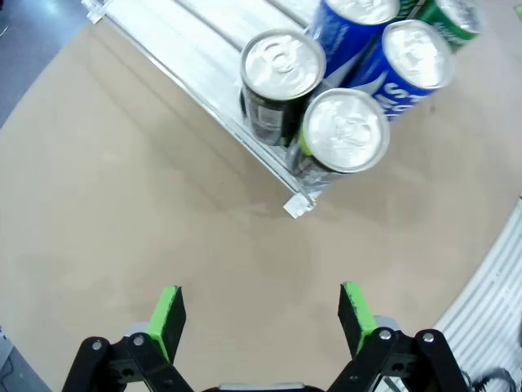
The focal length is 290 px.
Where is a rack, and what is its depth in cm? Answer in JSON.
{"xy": [207, 32], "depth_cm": 29.1}
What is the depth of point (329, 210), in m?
0.293
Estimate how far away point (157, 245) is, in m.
0.289
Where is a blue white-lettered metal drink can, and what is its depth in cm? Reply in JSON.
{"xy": [410, 64], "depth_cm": 15.2}
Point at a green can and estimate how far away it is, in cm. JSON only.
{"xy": [455, 20], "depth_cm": 15.3}
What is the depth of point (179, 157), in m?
0.293
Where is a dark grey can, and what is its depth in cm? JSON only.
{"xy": [283, 63], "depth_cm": 16.9}
